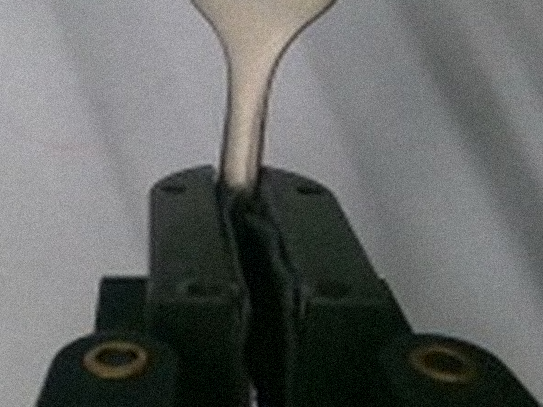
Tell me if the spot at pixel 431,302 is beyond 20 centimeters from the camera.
No
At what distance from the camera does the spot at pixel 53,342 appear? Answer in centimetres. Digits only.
14.4
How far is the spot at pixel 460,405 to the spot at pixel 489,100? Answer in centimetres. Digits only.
10.1
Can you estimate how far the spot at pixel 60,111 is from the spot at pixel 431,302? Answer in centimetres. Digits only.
7.8
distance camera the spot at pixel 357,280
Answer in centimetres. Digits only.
7.8
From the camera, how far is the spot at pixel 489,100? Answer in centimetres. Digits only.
15.7
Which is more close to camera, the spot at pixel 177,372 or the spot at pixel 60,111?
spot at pixel 177,372
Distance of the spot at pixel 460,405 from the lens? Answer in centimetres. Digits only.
6.5
